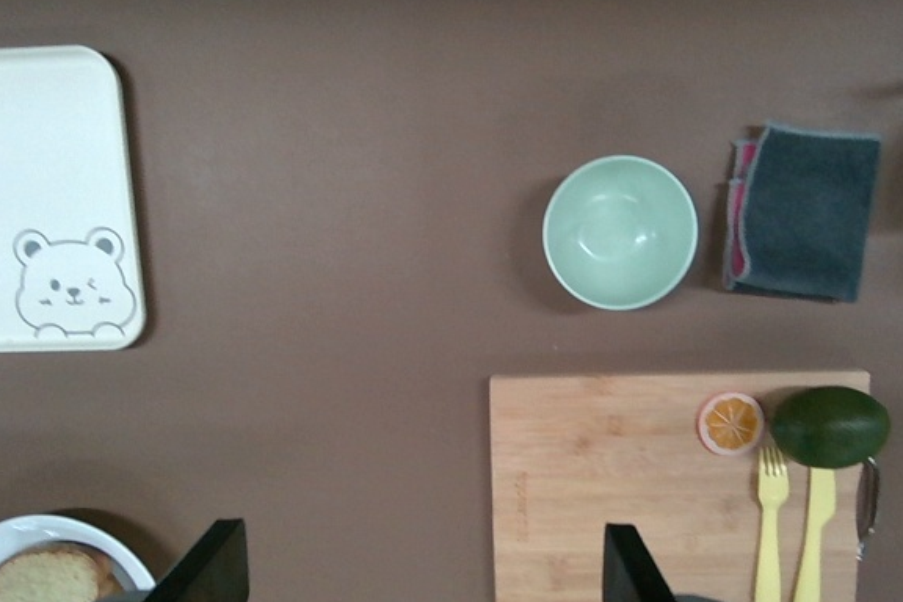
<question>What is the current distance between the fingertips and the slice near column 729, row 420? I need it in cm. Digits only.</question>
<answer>43.7</answer>
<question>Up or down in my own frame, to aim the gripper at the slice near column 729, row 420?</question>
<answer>down</answer>
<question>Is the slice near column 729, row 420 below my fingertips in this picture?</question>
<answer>no</answer>
